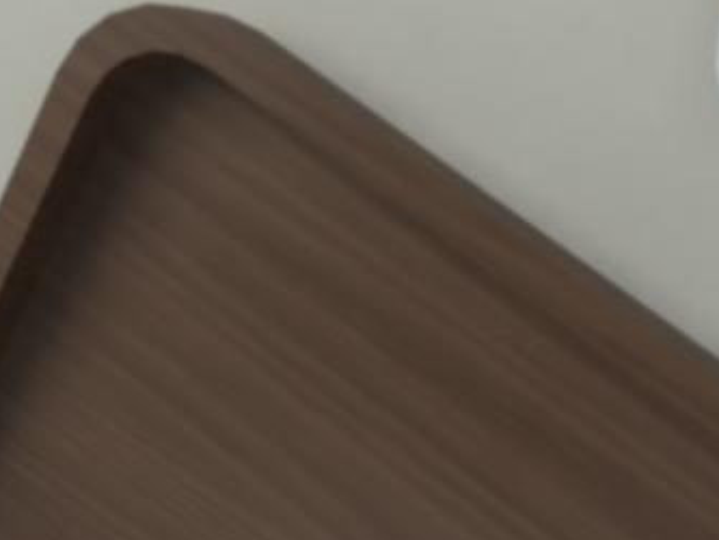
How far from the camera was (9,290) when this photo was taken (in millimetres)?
169

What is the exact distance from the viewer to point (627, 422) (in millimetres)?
152

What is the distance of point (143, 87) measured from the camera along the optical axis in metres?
0.163

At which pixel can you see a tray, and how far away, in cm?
(337, 489), 17.0 cm

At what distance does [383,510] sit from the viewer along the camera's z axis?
6.62 inches

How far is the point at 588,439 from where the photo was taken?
6.07 inches

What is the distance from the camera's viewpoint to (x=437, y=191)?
13.9 cm

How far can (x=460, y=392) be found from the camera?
0.521ft
